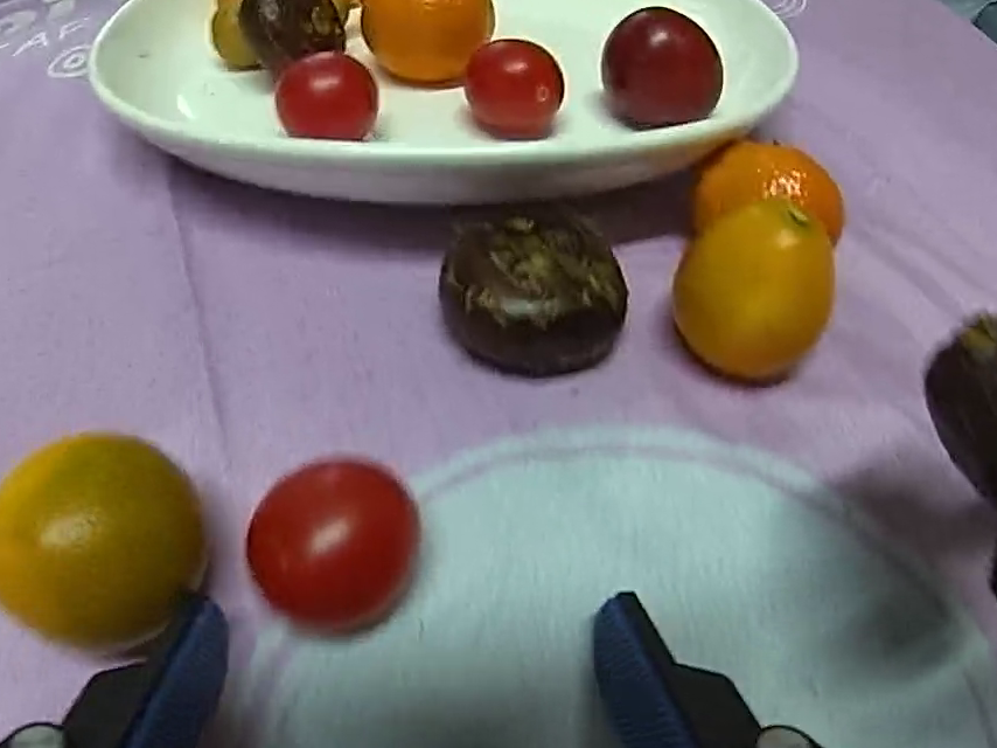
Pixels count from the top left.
Is the breadth of the red tomato located at <333, 540> smaller than 1 cm? Answer: No.
Which one is more in the foreground, the red tomato located at <333, 540> or the dark passion fruit located at <287, 12>? Answer: The red tomato.
For this image, determine the depth of the yellow fruit located at <92, 534>. Answer: 10.3 cm.
How far is the dark passion fruit located at <287, 12> from the yellow fruit located at <92, 534>? Answer: 18.9 cm.
